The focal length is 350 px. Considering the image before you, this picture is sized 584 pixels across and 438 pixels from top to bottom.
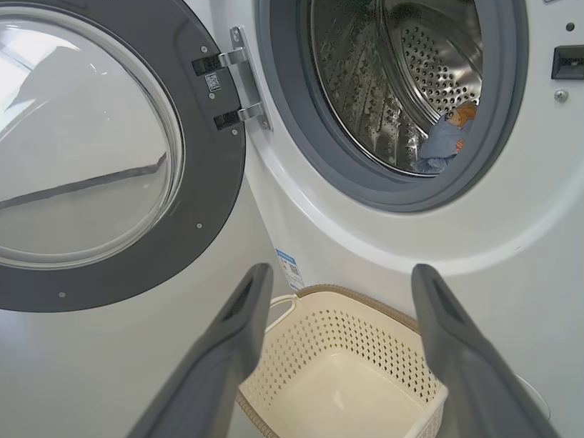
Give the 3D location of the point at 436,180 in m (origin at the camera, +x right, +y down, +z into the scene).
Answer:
(0.151, -0.040, 0.351)

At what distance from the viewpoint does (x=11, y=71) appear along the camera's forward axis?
40.6 cm

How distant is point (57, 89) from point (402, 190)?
421 millimetres

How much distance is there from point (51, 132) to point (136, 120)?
9.6cm

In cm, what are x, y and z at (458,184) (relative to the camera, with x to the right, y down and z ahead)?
(16.6, -3.4, 33.2)

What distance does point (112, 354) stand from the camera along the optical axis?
0.728 metres

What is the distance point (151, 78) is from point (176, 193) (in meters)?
0.156

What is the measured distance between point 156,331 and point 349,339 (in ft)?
1.347

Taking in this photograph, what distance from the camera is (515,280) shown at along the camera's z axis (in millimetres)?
309

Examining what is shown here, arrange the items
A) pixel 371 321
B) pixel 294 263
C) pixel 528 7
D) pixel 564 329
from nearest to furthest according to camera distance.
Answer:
1. pixel 528 7
2. pixel 564 329
3. pixel 371 321
4. pixel 294 263

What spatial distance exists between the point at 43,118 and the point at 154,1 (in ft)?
0.630

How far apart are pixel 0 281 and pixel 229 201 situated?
0.311m

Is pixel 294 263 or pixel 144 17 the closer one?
pixel 144 17

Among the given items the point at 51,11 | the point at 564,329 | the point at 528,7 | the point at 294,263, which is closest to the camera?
the point at 528,7

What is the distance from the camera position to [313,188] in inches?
20.93

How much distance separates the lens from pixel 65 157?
466 mm

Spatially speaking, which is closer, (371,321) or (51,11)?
(51,11)

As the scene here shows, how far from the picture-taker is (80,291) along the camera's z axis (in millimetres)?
529

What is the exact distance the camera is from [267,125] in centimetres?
54.2

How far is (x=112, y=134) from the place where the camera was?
0.473 meters

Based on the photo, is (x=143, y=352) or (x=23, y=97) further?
(x=143, y=352)

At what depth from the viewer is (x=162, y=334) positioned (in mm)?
737

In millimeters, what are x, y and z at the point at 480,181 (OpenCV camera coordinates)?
(179, -36, 313)
